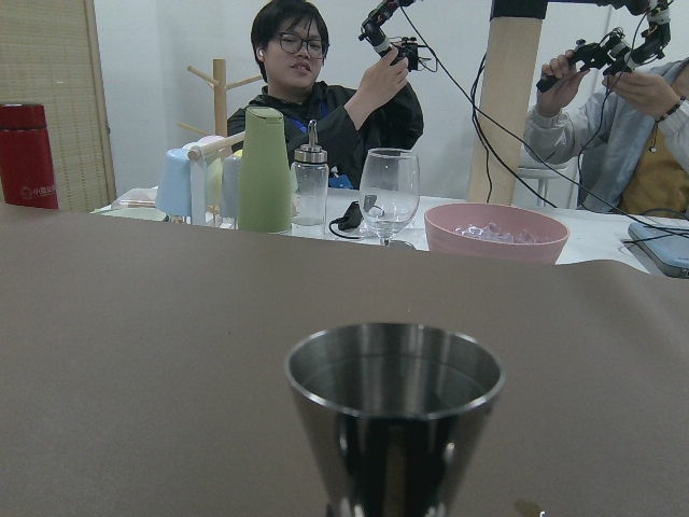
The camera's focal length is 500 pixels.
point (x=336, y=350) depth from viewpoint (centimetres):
18.8
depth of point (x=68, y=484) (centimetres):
23.7
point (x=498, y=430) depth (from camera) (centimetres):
28.7
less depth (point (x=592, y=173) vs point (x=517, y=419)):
point (x=517, y=419)
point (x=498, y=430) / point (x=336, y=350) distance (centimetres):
14.9
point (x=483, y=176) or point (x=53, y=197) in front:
point (x=53, y=197)
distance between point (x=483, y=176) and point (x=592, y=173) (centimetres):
56.5
